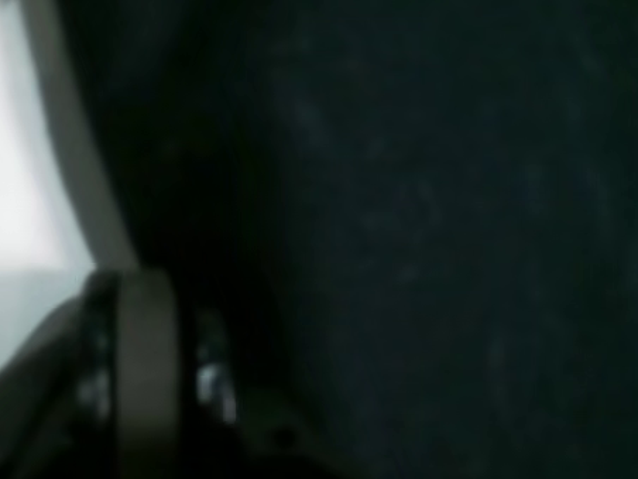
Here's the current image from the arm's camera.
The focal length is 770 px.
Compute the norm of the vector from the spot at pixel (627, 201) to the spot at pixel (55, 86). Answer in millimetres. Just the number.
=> 98
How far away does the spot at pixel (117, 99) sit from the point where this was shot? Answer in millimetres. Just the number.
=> 114
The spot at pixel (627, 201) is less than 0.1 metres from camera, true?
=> No
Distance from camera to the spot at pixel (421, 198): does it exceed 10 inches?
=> No
